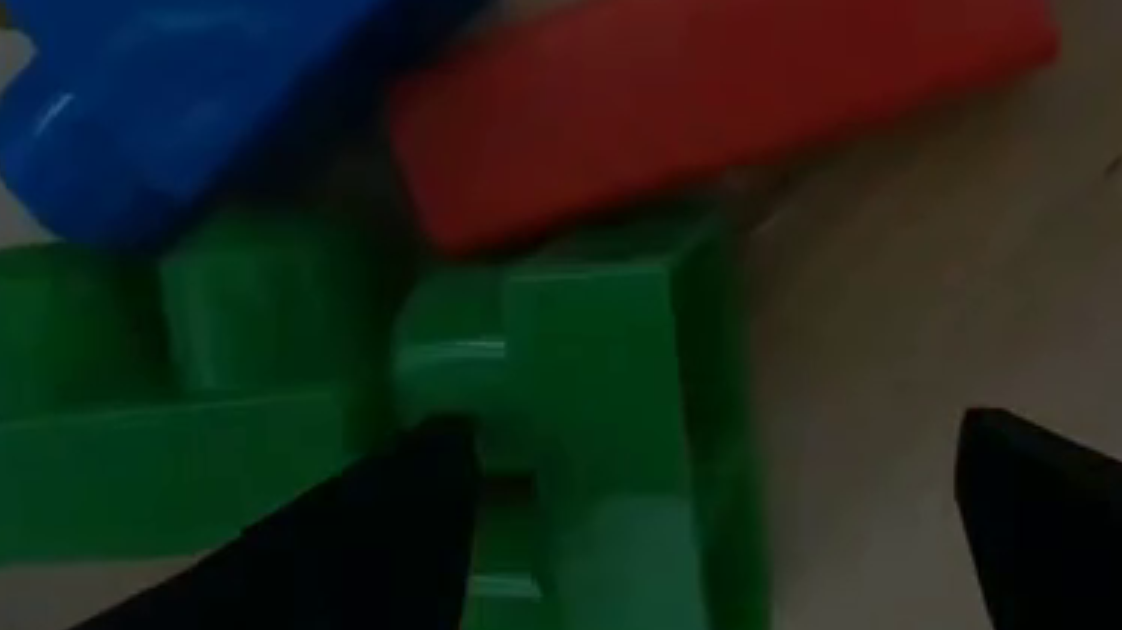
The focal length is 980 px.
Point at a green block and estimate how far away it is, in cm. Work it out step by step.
Pixel: (172, 394)
Endpoints: (119, 259), (167, 555)
Apparent size = sqrt((167 - 119)**2 + (555 - 259)**2) = 300 px
Actual size ~ 3.8 cm
Distance from the camera = focal length * actual size / apparent size = 980 * 3.8 / 300 = 12.4 cm
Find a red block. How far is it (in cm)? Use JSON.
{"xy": [799, 34], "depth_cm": 11.3}
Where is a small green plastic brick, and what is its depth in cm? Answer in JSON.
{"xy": [580, 346], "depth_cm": 10.7}
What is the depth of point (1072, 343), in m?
0.13
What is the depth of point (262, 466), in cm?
11.9
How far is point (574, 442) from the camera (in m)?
0.11
